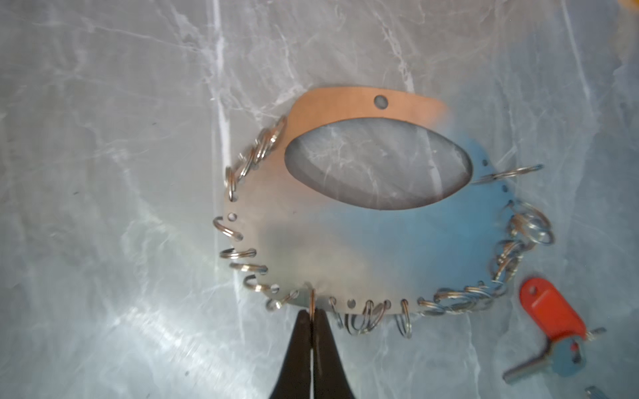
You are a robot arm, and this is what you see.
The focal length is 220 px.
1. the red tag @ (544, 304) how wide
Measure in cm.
roughly 2.2 centimeters
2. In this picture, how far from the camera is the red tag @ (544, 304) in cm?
roughly 13.9 centimeters
